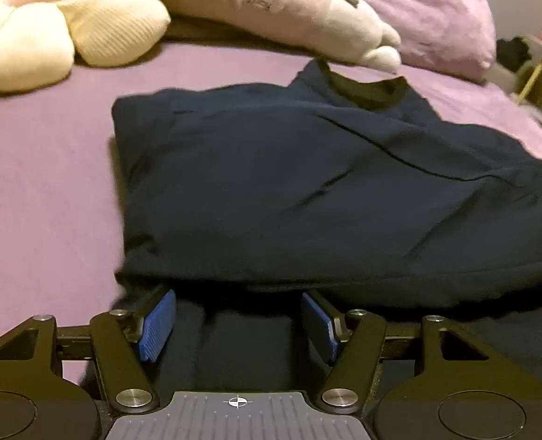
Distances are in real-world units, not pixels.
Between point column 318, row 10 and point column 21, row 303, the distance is 22.7 inches.
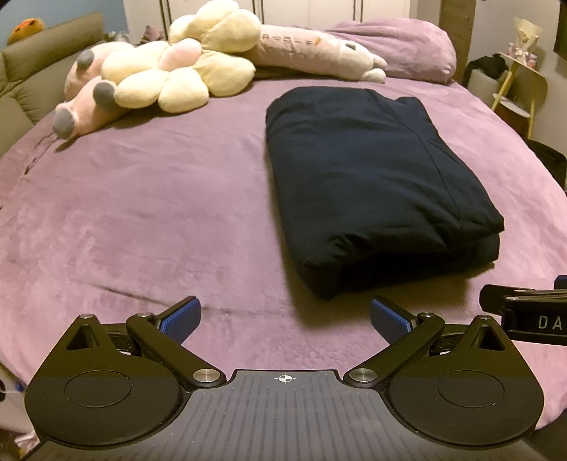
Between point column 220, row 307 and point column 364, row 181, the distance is 7.7 inches.
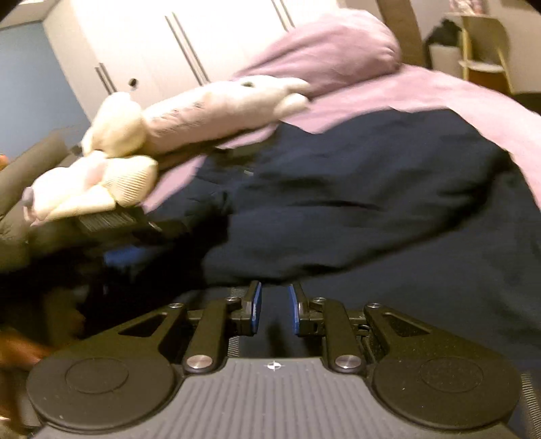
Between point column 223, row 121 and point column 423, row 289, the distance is 22.6 inches.
